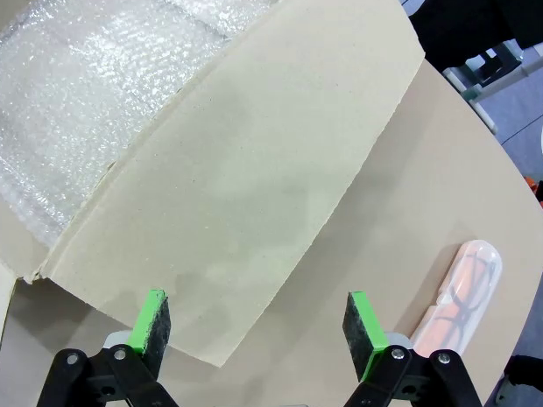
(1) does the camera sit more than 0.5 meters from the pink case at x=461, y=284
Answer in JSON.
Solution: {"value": false}
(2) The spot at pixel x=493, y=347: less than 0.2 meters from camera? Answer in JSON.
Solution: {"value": false}
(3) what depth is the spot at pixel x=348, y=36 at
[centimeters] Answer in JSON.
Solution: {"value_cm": 19.8}
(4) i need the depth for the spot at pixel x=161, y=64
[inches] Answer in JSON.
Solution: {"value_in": 9.4}
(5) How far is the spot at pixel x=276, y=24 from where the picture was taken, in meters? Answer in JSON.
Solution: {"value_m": 0.166}
